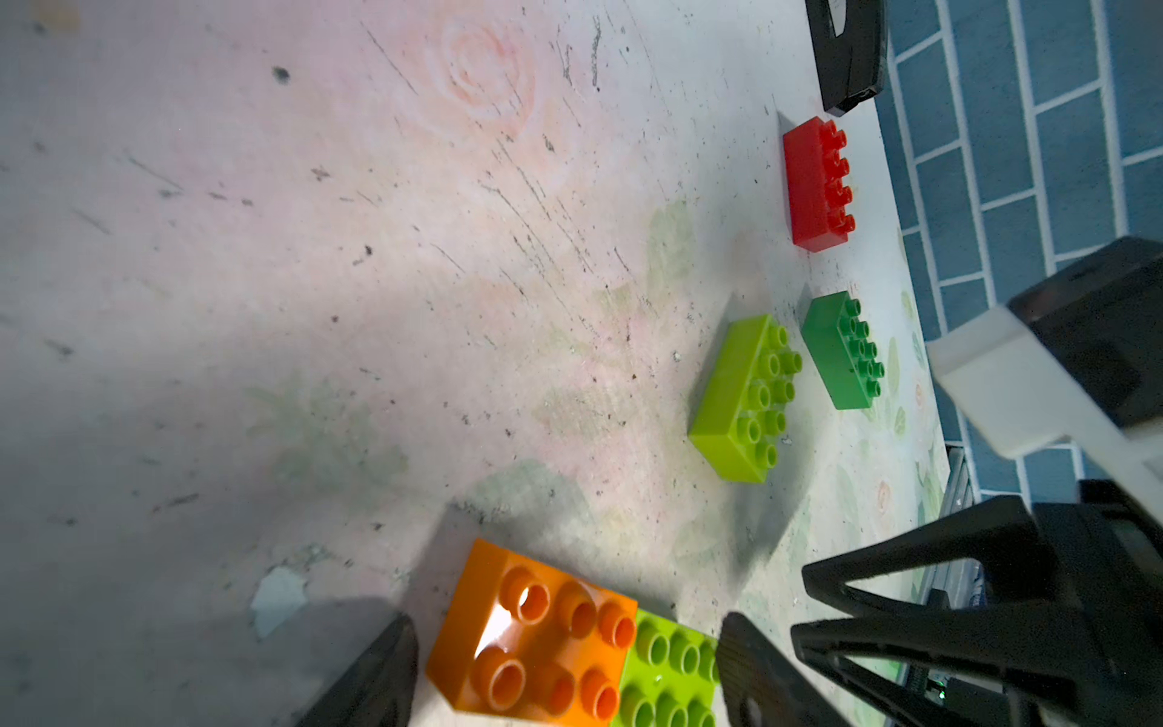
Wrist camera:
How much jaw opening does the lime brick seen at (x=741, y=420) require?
Approximately 3.6 cm
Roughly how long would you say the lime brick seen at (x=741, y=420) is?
Approximately 6.6 cm
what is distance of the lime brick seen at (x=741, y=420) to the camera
Approximately 15.7 cm
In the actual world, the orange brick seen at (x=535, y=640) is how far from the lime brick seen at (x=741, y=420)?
Approximately 10.6 cm
